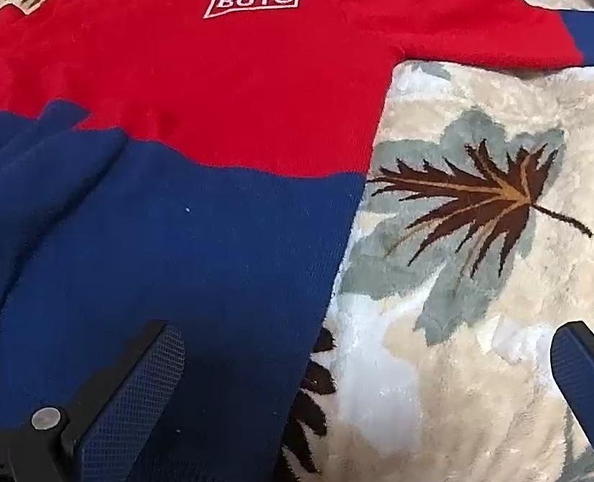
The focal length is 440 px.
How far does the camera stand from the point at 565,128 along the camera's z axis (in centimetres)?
24.4

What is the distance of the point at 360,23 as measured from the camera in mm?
321

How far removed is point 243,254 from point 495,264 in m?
0.122

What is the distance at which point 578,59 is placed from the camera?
263 mm

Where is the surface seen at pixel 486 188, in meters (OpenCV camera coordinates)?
(0.103, -0.028, 0.226)

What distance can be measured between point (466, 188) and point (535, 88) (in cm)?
13.0

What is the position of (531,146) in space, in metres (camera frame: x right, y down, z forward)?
(0.145, -0.057, 0.243)

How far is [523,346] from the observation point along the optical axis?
18.2cm

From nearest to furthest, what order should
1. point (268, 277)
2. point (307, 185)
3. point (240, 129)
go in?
point (268, 277) → point (307, 185) → point (240, 129)

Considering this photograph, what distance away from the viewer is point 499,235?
0.210 m

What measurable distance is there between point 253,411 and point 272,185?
4.49 inches

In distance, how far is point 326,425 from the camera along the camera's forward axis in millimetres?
184

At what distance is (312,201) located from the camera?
0.733 feet

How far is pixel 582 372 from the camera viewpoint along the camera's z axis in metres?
0.083

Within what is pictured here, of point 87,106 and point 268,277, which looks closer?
point 268,277

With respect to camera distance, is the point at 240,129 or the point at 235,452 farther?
the point at 240,129

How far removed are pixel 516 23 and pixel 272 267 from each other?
0.297 metres

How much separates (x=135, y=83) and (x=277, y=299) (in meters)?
0.208

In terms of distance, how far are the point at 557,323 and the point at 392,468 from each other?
103 millimetres

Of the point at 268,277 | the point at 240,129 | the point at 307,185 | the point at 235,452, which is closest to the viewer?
the point at 235,452

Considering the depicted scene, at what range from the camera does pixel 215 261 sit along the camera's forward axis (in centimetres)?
20.5

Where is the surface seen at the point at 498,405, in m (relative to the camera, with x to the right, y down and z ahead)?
(0.088, 0.077, 0.176)

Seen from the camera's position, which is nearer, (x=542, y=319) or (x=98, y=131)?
(x=542, y=319)
